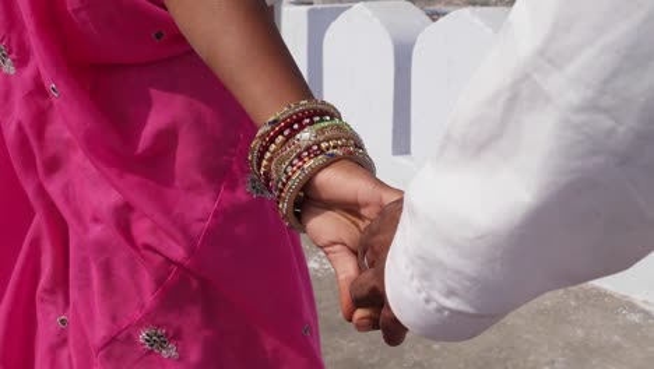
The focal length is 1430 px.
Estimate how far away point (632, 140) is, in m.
0.760
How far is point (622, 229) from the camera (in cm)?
79.8
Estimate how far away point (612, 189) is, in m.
0.781
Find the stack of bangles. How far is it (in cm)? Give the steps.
Pixel: (301, 153)
Edges: (255, 194), (340, 116)
Span in pixels = √((340 − 255)² + (194 − 116)²) = 115 px
Physical span ≈ 8.8 cm
Depth = focal length × physical span / span in pixels = 1430 × 8.8 / 115 = 109.4 cm
